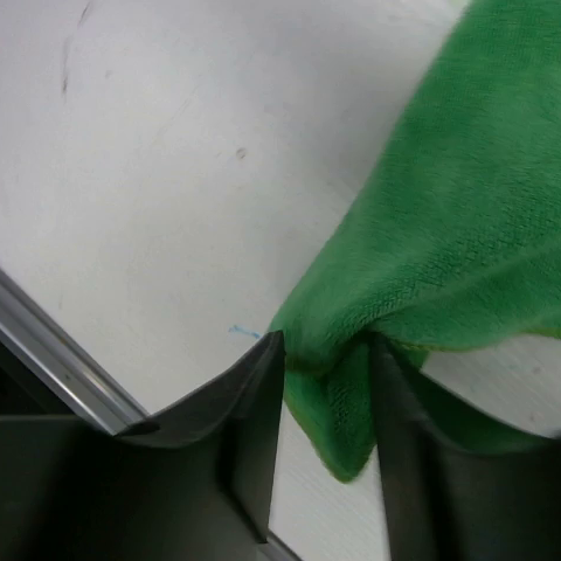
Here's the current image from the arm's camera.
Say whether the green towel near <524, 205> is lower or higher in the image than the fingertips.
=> Higher.
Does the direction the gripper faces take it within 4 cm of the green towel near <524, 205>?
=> No.
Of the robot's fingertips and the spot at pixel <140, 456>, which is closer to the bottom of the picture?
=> The spot at pixel <140, 456>.
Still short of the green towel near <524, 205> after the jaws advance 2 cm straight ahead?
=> Yes.
